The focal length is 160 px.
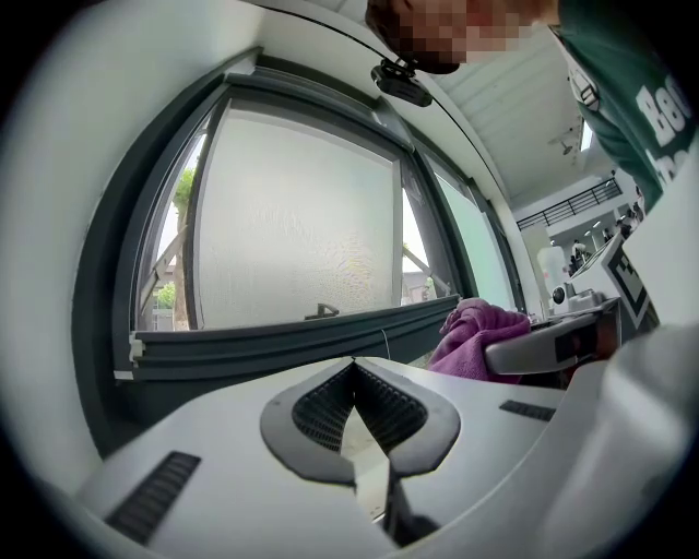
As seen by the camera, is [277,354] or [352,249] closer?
[277,354]

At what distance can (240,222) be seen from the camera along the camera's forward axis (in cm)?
41.6

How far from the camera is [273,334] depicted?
20.3cm

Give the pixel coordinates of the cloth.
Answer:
(481, 334)

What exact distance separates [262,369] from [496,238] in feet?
7.99

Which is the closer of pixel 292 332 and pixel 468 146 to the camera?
pixel 292 332

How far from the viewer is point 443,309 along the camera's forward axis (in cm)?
42.9

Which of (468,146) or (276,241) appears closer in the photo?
(276,241)

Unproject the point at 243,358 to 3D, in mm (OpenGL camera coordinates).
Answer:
(-132, -99, -171)

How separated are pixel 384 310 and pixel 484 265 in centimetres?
133.8

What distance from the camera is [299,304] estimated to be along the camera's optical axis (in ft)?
1.68

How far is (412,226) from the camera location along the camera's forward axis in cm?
71.8

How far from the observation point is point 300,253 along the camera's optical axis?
51.5cm

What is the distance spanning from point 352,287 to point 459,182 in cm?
201.3

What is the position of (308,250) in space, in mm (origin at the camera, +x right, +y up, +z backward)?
(-138, 91, -528)

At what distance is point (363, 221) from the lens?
0.65 meters

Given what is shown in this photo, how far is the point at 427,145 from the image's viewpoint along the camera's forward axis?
1.24 metres

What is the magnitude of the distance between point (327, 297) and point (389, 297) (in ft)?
0.98
